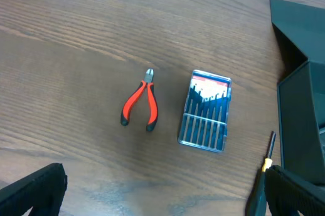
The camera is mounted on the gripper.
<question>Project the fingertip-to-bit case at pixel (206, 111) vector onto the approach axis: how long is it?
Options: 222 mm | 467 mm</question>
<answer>222 mm</answer>
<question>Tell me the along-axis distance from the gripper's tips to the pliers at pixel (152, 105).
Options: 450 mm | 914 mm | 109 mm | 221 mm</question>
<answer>221 mm</answer>
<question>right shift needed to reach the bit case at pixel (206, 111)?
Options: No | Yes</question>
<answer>Yes</answer>
